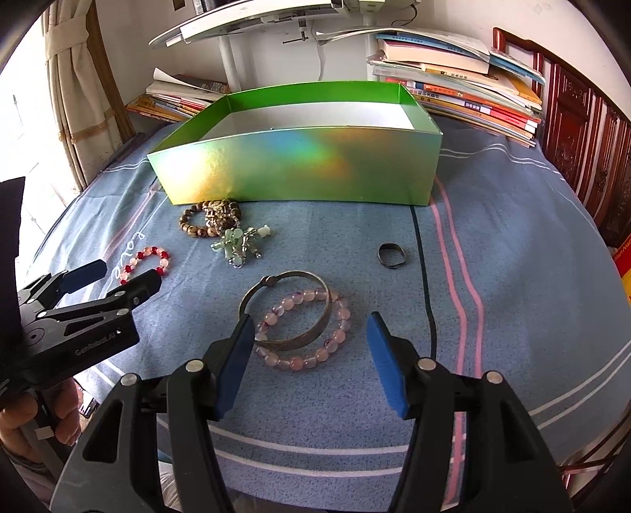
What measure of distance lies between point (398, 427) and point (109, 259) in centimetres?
31.7

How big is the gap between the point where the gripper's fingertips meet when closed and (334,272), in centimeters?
5.1

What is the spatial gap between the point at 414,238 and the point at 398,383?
0.449 ft

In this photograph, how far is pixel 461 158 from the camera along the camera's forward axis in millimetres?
247

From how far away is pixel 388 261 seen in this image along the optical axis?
0.17 metres

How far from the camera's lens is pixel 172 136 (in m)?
0.22

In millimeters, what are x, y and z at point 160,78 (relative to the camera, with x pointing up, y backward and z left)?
(426, -378, 364)

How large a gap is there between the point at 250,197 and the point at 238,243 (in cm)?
6.0

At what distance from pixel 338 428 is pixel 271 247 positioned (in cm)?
14.0

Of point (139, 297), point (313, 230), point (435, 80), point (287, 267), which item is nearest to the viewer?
point (139, 297)

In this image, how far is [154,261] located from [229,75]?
533mm

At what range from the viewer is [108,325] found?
0.284 ft

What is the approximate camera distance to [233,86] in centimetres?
48.9

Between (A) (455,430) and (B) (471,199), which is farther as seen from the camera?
(B) (471,199)

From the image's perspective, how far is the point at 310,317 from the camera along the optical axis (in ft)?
0.50

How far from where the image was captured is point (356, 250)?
18.1 centimetres

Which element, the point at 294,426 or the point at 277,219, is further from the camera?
the point at 277,219

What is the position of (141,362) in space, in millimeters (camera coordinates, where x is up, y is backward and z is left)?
(-80, -136, 128)

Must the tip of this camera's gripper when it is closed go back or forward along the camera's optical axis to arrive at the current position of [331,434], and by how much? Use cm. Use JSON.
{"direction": "back", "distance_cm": 2.5}

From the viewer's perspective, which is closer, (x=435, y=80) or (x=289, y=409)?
(x=289, y=409)

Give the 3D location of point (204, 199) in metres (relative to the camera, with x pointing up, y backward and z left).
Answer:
(0.060, -0.236, 0.114)

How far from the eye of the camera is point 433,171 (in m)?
0.17

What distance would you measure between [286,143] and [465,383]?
0.617 feet

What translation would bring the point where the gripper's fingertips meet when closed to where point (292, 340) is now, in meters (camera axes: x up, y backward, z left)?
(-0.014, -0.011, 0.013)

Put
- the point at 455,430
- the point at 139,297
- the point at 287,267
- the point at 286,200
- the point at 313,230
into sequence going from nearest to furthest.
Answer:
the point at 455,430, the point at 139,297, the point at 287,267, the point at 313,230, the point at 286,200

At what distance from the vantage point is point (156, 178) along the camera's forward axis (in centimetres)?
32.0

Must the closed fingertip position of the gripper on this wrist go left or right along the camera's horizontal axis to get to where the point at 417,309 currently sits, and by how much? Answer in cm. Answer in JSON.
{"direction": "right", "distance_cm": 6.7}
